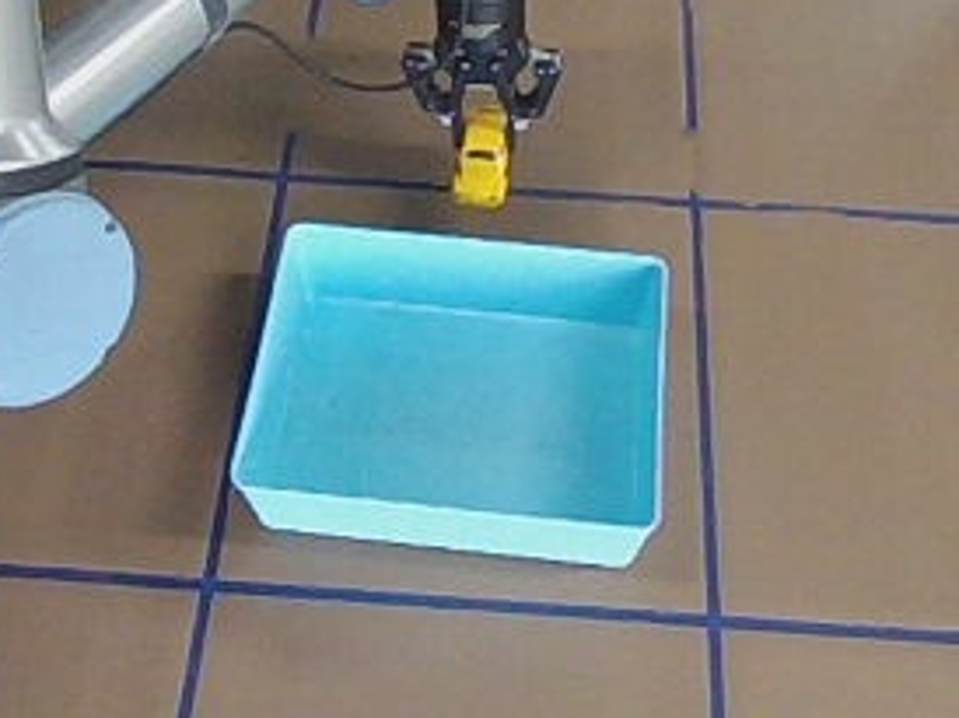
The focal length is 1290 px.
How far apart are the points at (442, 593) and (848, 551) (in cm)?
32.8
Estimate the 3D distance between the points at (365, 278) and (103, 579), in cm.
33.5
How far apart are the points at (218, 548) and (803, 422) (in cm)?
50.2
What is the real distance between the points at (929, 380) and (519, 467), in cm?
37.0
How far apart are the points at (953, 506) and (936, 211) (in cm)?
30.0
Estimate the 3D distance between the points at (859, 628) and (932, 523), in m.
0.115
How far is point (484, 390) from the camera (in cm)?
111.3
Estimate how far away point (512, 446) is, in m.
1.085
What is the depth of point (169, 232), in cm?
121.8
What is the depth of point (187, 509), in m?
1.060
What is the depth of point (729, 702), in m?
0.972
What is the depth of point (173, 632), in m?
1.004
